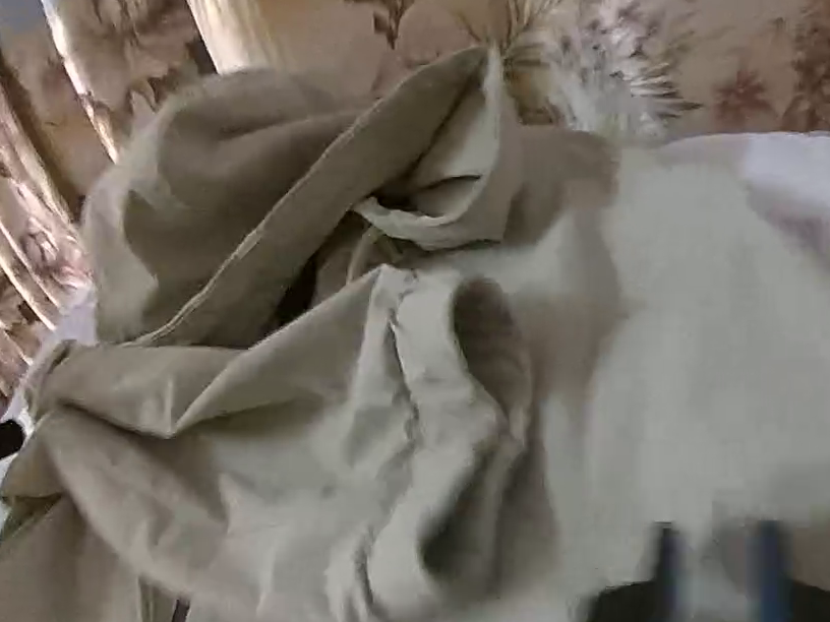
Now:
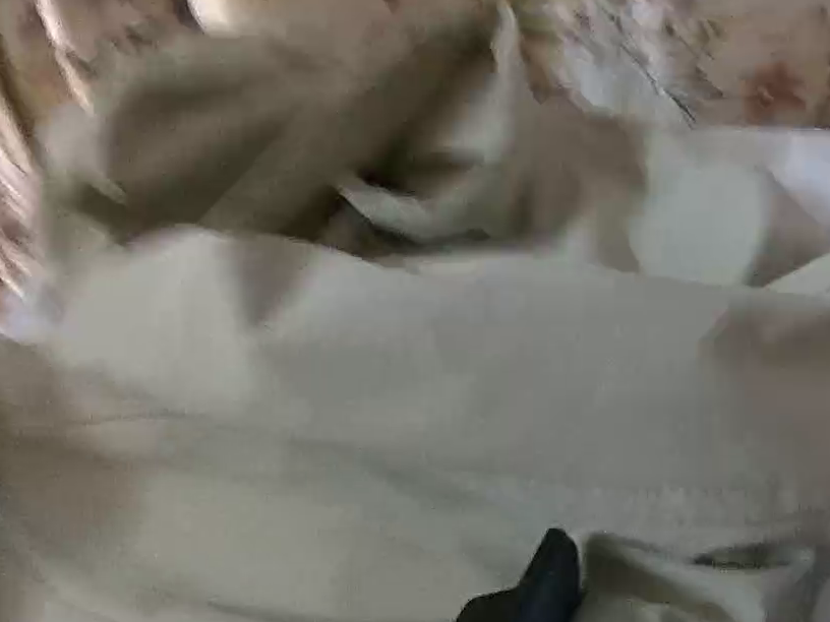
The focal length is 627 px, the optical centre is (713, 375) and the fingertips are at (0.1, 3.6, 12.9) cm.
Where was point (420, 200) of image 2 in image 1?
[430, 216]
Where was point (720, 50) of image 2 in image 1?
[689, 66]
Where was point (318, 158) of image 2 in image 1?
[342, 185]
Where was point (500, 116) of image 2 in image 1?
[493, 139]
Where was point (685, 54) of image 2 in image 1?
[657, 72]
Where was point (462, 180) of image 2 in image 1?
[464, 196]
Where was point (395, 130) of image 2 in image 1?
[407, 157]
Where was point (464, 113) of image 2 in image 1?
[467, 138]
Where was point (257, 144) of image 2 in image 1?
[293, 172]
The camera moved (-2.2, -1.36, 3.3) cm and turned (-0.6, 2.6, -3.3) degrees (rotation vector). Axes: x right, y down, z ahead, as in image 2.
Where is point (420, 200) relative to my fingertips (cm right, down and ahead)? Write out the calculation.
Match in image 1: (430, 216)
Lens distortion: too large to triangulate
Depth by eye ≈ 17.8 cm
Right of the camera ≈ -9.3 cm
Down from the camera ≈ -5.6 cm
From the fingertips = (right, down, depth) - fingertips = (-9.3, -5.6, 17.8) - (0.1, 3.6, 12.9) = (-9.4, -9.2, 4.9) cm
Between the fingers? no
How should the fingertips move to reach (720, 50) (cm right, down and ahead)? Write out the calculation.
Match in image 1: (689, 66)
Lens distortion: large, but it mostly cancels out here
With the camera's turn undone = (689, 66) rotated by (0.6, -2.6, 3.3) degrees = (678, 55)
Parallax in x = 678 - 720 = -42 px
Pixels from centre = 678 - 713 = -35 px
Depth = (focal length · move right - pixels from centre · move ahead) / parallax = (627 · (-2.2) - (-35) · 3.3) / (-42) = (-1379.4 - (-115.5)) / (-42) = -1263.9 / (-42) = 30.1 cm
Right of the camera ≈ 0.4 cm
Down from the camera ≈ -17.3 cm
From the fingertips = (right, down, depth) - fingertips = (0.4, -17.3, 30.1) - (0.1, 3.6, 12.9) = (0.3, -20.9, 17.2) cm
Between the fingers? no
